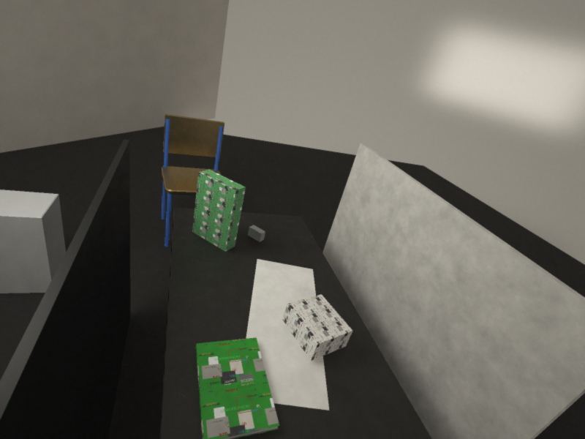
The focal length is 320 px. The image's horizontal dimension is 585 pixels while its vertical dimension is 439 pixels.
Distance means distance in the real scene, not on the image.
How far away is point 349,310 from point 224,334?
17.92 inches

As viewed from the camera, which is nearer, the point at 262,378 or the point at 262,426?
the point at 262,426

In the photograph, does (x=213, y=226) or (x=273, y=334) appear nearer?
(x=273, y=334)

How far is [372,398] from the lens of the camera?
0.84 metres

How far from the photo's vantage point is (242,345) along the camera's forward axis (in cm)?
86.9

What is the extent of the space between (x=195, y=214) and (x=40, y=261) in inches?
39.02

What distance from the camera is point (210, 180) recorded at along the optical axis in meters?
1.17

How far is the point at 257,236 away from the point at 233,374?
25.66 inches

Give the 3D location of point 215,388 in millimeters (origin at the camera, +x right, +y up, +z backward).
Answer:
(-183, -401, -747)

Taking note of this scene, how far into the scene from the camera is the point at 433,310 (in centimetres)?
106.2

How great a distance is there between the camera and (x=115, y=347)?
4.077 feet

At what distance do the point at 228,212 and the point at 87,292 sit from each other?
1.735 ft

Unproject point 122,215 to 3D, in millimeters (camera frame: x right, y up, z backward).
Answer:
(-650, 15, -1205)

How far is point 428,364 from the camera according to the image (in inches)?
42.18

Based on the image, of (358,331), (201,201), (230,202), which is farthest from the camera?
(201,201)

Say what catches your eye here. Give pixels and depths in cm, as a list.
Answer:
- box [218,209]: 119.5 cm
- book [233,390]: 75.5 cm

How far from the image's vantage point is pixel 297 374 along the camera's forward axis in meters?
0.85

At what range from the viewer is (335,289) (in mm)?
1206
